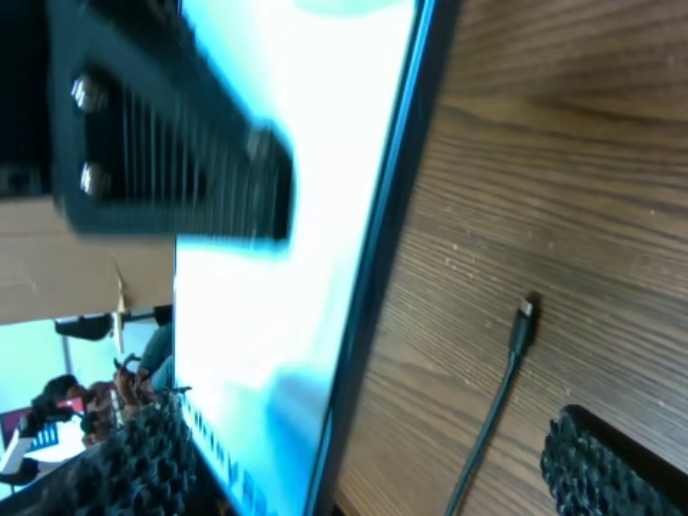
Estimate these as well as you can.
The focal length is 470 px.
### What is the depth value of the surface at (86, 264)? (Unit: cm) Just the number.
84.0

### does the surface at (105, 175) sit further than 8 centimeters away from the lens
(Y/N)
Y

### Determine whether the surface at (33, 245) or the surface at (467, 433) is closer to the camera.
surface at (467, 433)

